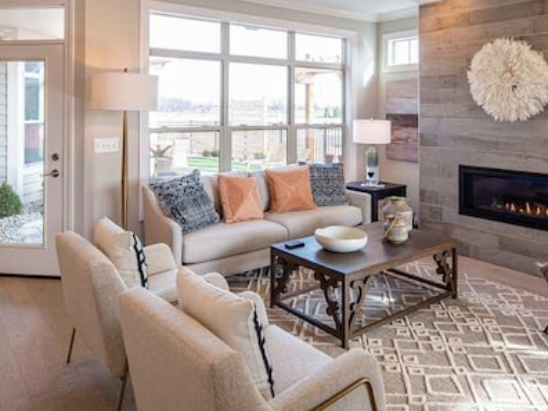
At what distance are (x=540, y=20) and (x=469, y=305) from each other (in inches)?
100

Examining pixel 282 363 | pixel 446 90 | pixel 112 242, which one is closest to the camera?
pixel 282 363

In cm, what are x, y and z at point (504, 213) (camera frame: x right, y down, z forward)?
(219, 8, 475)

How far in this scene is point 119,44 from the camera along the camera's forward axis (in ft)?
14.7

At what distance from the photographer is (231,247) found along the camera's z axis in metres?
4.24

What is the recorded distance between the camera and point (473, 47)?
4747 millimetres

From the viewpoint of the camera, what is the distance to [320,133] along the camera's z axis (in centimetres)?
611

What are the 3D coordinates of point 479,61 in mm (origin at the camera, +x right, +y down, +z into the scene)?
(1923, -1346, 4594)

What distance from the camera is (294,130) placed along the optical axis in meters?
5.85

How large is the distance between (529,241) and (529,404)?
2397 mm

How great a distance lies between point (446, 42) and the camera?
197 inches

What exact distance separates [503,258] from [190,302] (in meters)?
3.85

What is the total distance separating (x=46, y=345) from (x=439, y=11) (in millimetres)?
4597

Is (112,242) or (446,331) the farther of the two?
(446,331)

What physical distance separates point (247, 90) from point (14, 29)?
7.36ft

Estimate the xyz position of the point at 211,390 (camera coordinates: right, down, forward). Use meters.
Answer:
(-0.17, 0.52, 1.46)

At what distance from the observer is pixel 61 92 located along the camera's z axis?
14.3ft

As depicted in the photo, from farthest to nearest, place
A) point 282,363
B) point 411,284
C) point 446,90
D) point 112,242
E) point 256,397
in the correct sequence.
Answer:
1. point 446,90
2. point 411,284
3. point 112,242
4. point 282,363
5. point 256,397

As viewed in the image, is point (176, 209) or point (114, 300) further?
point (176, 209)

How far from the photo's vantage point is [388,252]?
3513mm

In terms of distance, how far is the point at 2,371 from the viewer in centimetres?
292

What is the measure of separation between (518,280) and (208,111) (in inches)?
131
